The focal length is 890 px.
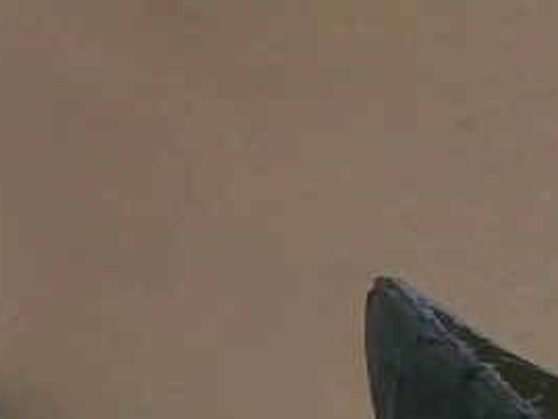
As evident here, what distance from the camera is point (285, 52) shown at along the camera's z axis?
200 mm

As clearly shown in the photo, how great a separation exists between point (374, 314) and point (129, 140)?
114 millimetres

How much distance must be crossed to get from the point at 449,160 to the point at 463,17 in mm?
33

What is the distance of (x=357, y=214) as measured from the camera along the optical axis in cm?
21.4

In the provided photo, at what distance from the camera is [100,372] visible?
30.2 centimetres

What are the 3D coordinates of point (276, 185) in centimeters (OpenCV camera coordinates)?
(-0.1, -0.6, 22.1)

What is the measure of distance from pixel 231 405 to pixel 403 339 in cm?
15.7

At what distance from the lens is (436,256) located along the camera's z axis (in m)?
0.209

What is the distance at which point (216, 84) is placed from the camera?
0.214m

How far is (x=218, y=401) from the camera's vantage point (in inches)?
10.90

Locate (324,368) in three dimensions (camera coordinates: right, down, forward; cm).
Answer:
(1.1, 4.2, 24.6)

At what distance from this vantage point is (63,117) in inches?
9.64

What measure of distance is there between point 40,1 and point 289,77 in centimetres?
7.3

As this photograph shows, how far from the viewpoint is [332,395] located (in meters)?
0.250

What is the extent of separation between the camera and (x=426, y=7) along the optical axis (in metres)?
0.179

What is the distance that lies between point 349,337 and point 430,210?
0.160 feet

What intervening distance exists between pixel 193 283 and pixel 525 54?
4.72 inches

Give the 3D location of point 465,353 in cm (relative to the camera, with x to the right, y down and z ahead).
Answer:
(2.1, 1.7, 10.8)
